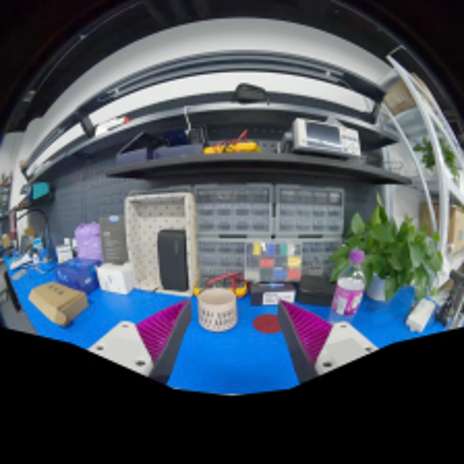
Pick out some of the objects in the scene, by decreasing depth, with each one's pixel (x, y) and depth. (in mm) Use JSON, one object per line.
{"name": "beige storage bin", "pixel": [143, 216], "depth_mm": 635}
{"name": "purple bag", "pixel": [88, 241], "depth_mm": 606}
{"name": "black rectangular case", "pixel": [170, 243], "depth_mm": 562}
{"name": "white box", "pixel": [112, 278], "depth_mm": 544}
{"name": "red round coaster", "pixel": [266, 324], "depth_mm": 434}
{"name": "pink plastic bottle", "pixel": [349, 293], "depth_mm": 257}

